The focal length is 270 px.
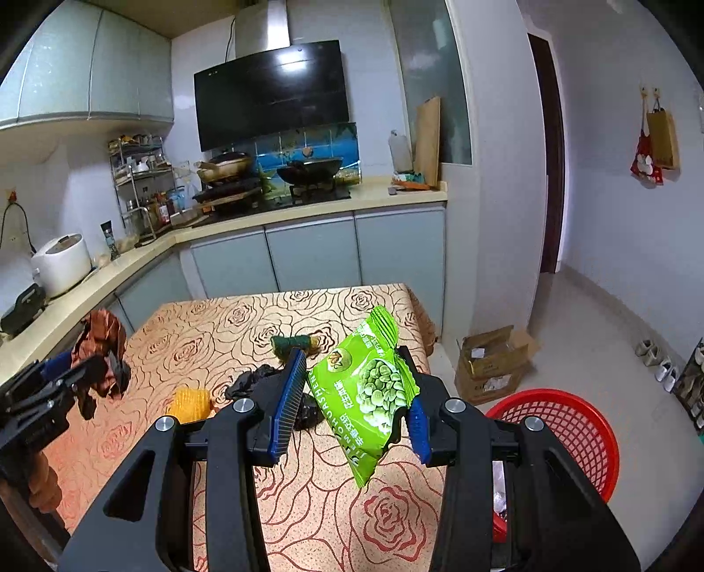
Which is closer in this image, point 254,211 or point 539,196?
point 539,196

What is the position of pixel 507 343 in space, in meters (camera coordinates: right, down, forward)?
(0.660, 0.229, 0.984)

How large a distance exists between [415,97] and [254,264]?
1.161 m

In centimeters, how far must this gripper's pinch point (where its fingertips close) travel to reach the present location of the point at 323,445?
19.5

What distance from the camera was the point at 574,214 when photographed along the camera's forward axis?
61.41 inches

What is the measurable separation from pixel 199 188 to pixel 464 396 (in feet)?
5.859

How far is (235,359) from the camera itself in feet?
1.356

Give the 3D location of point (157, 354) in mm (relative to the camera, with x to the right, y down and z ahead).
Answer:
(-387, 132, 435)

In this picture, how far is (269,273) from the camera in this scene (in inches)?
44.11

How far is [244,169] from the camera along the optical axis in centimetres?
115.1

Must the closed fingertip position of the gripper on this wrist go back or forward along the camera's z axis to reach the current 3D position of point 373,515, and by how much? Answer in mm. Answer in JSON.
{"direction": "forward", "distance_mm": 55}

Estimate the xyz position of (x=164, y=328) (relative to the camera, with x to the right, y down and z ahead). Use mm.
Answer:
(-439, 92, 528)

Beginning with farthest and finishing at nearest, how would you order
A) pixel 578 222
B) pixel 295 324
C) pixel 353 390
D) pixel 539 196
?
1. pixel 578 222
2. pixel 539 196
3. pixel 295 324
4. pixel 353 390

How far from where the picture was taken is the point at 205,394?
1.040 ft

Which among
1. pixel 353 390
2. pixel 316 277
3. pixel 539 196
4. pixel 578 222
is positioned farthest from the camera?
pixel 578 222

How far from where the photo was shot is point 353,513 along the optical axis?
18.8 cm

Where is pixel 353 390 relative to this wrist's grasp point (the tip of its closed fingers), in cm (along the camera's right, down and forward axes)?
(0.0, 0.1, -3.5)

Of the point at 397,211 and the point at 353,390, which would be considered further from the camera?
the point at 397,211

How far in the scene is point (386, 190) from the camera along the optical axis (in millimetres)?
1190

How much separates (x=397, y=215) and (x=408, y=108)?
77.5cm

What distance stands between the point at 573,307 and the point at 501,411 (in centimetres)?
176.1

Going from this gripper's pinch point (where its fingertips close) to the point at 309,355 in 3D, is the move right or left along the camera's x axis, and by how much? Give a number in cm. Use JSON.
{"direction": "left", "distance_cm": 6.2}

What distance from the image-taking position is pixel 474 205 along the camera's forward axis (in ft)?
2.646

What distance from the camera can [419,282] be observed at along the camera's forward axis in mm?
1191

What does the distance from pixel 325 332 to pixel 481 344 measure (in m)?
0.823

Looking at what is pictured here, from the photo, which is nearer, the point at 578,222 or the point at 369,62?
the point at 369,62

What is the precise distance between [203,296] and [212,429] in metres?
1.272
